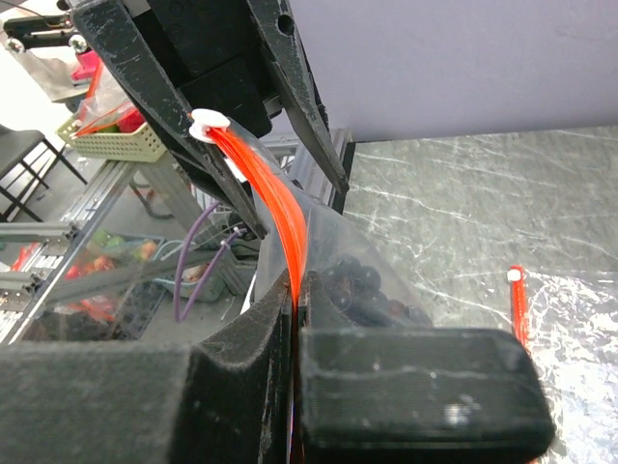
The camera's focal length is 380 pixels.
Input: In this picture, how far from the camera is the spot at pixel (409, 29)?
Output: 57.8 cm
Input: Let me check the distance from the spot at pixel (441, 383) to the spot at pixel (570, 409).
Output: 44.8 cm
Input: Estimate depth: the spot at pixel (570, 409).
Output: 37.2 cm
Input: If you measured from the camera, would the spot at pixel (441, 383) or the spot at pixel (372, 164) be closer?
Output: the spot at pixel (441, 383)
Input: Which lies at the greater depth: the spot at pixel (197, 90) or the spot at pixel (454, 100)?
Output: the spot at pixel (454, 100)
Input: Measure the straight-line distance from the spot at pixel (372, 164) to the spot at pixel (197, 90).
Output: 50.4 cm
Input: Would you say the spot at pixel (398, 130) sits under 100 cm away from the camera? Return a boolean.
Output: true
